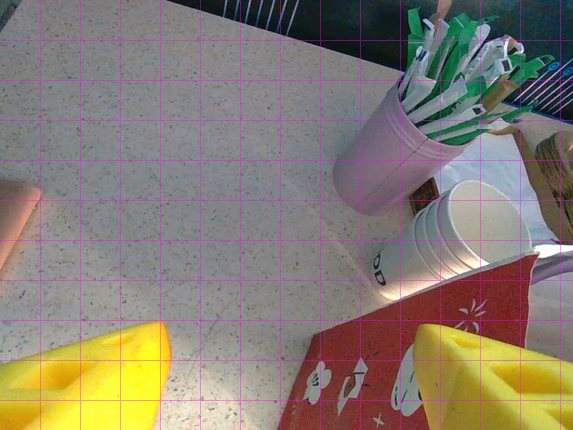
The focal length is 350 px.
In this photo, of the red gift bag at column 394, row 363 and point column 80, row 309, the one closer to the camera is the red gift bag at column 394, row 363.
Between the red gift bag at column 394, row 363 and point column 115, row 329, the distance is 25.7 cm.
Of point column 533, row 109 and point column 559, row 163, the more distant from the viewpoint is point column 533, row 109.
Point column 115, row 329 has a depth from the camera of 32.3 cm.
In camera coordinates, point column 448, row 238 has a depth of 29.5 cm.
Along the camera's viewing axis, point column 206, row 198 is 41.1 cm out.
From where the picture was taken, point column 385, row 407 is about 17.9 cm away.
